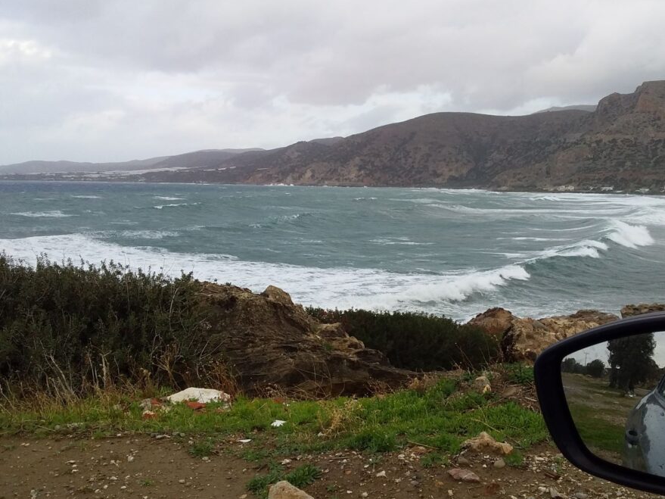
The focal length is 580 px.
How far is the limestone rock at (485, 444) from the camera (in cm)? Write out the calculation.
Edge pixels: (464, 441), (513, 448)
Real span ~ 37.3 cm
Span in pixels = sqrt((513 - 464)**2 + (448 - 441)**2) = 49 px
Distance = focal length * real span / span in pixels = 580 * 37.3 / 49 = 441.5 cm
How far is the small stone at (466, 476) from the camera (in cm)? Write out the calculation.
Edge pixels: (447, 473), (480, 478)
Real span ~ 22.4 cm
Span in pixels = sqrt((480 - 447)**2 + (478 - 473)**2) = 33 px
Distance = focal length * real span / span in pixels = 580 * 22.4 / 33 = 393.7 cm
